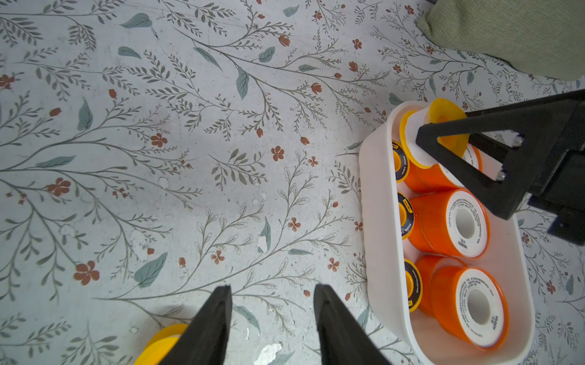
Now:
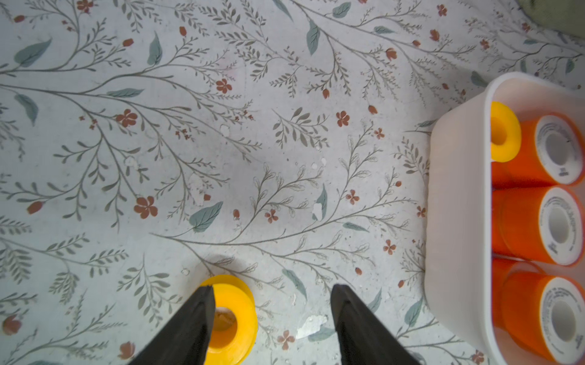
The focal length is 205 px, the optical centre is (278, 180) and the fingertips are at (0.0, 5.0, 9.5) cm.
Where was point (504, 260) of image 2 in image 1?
[432, 256]
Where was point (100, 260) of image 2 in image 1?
[39, 337]
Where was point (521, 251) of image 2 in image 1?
[440, 249]
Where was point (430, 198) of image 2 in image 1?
[364, 213]
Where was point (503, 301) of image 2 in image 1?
[432, 295]
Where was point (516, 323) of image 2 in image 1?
[443, 315]
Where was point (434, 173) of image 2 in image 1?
[364, 190]
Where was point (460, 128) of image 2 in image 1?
[374, 152]
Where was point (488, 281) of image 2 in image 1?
[404, 287]
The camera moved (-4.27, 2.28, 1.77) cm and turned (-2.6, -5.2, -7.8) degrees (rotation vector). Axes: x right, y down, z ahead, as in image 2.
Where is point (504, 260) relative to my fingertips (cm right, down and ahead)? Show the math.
Match in image 1: (432, 256)
Lens distortion: small
With the camera's turn undone = (432, 256) rotated by (2.6, 5.2, 7.8) degrees = (448, 273)
Disparity in x = 448 - 504 = -56 px
Pixels from centre = 448 - 278 = 170 px
Depth = (focal length × move right - pixels from centre × move ahead) / disparity = (205 × (-4.27) - 170 × 1.77) / (-56) = (-875.35 - 300.9) / (-56) = -1176.25 / (-56) = 21.0 cm
Right of the camera ≈ 23.2 cm
Down from the camera ≈ 7.7 cm
Offset = (right, down, depth) - fingertips = (23.2, 7.7, 21.0) - (0.0, 5.0, 9.5) = (23.2, 2.7, 11.5) cm
Between the fingers? no
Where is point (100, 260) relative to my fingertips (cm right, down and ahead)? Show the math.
Match in image 1: (39, 337)
Lens distortion: small
With the camera's turn undone = (39, 337) rotated by (2.6, 5.2, 7.8) degrees = (69, 281)
Disparity in x = 69 - 100 = -31 px
Pixels from centre = 69 - 278 = -209 px
Depth = (focal length × move right - pixels from centre × move ahead) / disparity = (205 × (-4.27) - (-209) × 1.77) / (-31) = (-875.35 - (-369.93)) / (-31) = -505.42 / (-31) = 16.3 cm
Right of the camera ≈ -14.2 cm
Down from the camera ≈ 6.0 cm
Offset = (right, down, depth) - fingertips = (-14.2, 6.0, 16.3) - (0.0, 5.0, 9.5) = (-14.2, 1.0, 6.8) cm
Between the fingers? no
